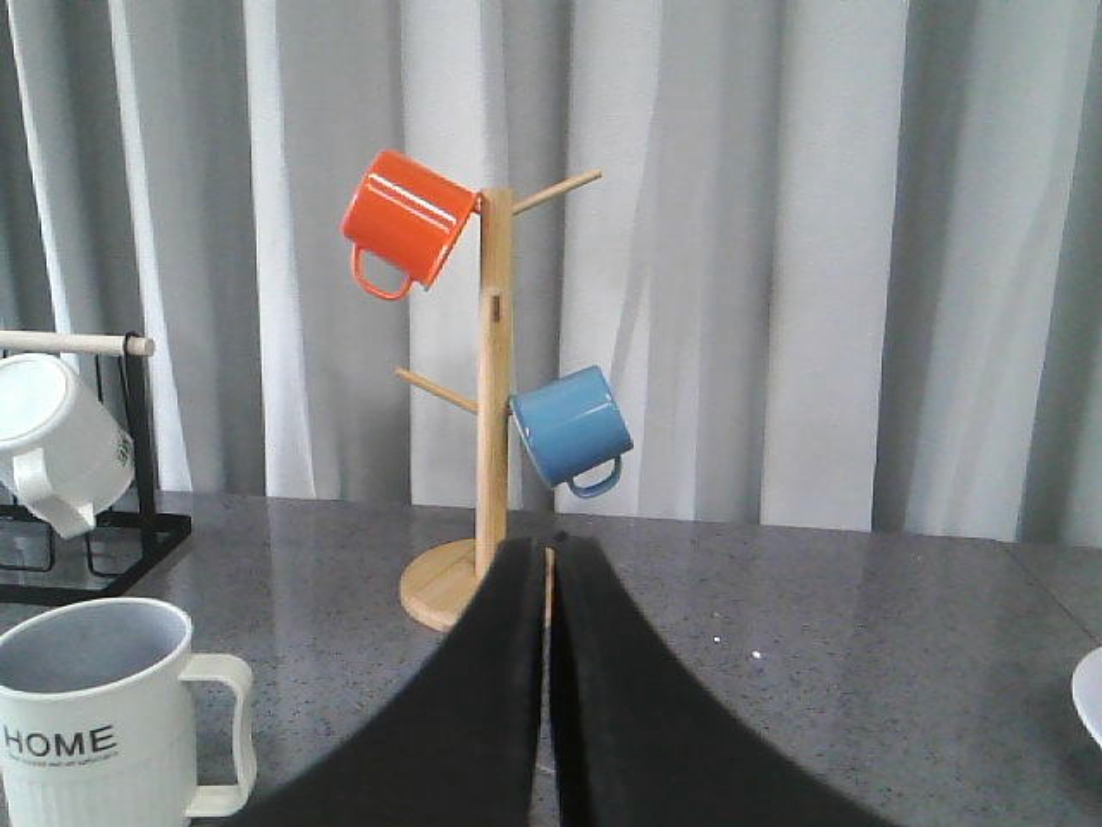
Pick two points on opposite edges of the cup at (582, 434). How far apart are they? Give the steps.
Physical size ≈ 6.7 cm
Opposite edges: (531, 454), (622, 419)
Size in pixels = sqrt((622 - 531)^2 + (454 - 419)^2) = 97 px
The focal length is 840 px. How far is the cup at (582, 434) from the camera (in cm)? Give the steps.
Distance = focal length * physical size / size in pixels = 840 * 6.7 / 97 = 58.0 cm
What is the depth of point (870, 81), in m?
0.631
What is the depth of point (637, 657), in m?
0.082
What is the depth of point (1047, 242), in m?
0.649
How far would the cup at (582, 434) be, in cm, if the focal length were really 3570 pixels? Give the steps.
Distance = focal length * physical size / size in pixels = 3570 * 6.7 / 97 = 246.6 cm
